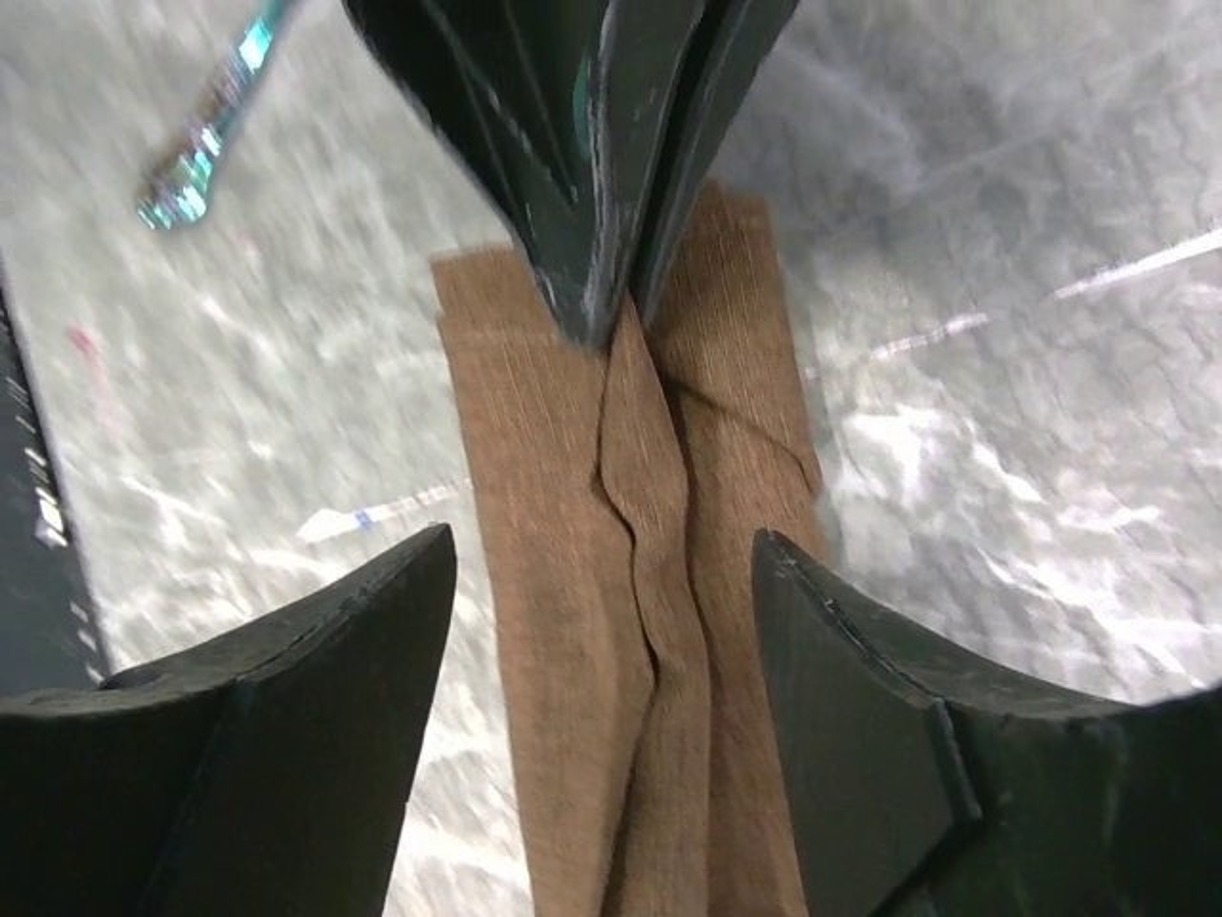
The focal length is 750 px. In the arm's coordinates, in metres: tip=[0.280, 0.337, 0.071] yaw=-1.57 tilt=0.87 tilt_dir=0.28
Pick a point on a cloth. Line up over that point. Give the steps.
Cloth: pixel (631, 467)
Going straight down, the gripper lands at: (644, 526)
Gap right in the image ≈ -0.002 m
Gap up in the image ≈ 0.014 m
Image right, in the arm's axes = (cos(yaw), sin(yaw)) = (cos(-1.57), sin(-1.57)) = (0.001, -1.000)
Image up, in the arm's axes = (-sin(yaw), cos(yaw)) = (1.000, 0.001)
Move = gap right × image right + gap up × image up = -0.002 × (0.001, -1.000) + 0.014 × (1.000, 0.001) = (0.014, 0.002) m
Goal = tip + move = (0.280, 0.337) + (0.014, 0.002) = (0.294, 0.339) m
Length of the move = √(0.014² + 0.002²) = 0.014 m
Lined up before moving (within 0.02 m)? 0.014 < 0.02, so yes
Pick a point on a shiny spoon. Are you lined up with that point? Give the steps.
Shiny spoon: pixel (176, 186)
Going straight down, the gripper lands at: (644, 526)
Gap right in the image ≈ -0.172 m
Gap up in the image ≈ 0.104 m
Image right, in the arm's axes = (cos(yaw), sin(yaw)) = (cos(-1.57), sin(-1.57)) = (0.001, -1.000)
Image up, in the arm's axes = (-sin(yaw), cos(yaw)) = (1.000, 0.001)
Move = gap right × image right + gap up × image up = -0.172 × (0.001, -1.000) + 0.104 × (1.000, 0.001) = (0.104, 0.172) m
Goal = tip + move = (0.280, 0.337) + (0.104, 0.172) = (0.384, 0.509) m
Length of the move = √(0.104² + 0.172²) = 0.201 m
Lined up (within 0.02 m)? 0.201 ≥ 0.02, so no
